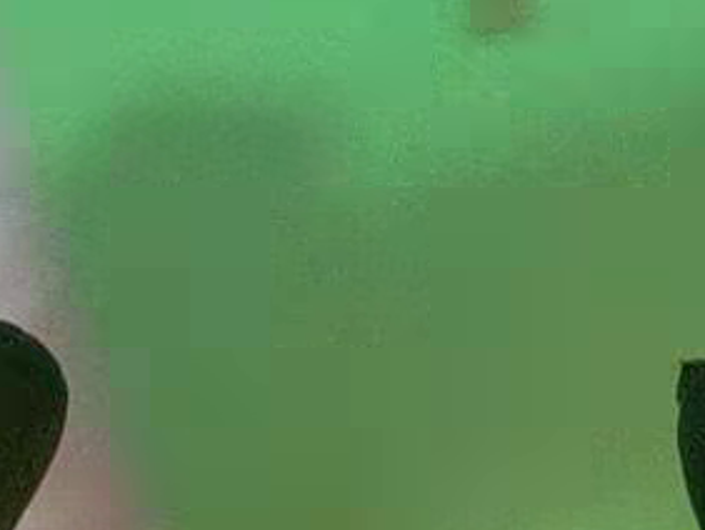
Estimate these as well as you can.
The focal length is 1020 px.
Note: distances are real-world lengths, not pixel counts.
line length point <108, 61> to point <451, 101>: 65 mm
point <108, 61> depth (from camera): 188 mm
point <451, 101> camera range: 199 mm
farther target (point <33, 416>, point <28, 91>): Point <28, 91>
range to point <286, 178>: 205 mm
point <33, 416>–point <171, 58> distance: 108 mm
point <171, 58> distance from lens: 189 mm
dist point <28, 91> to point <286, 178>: 52 mm
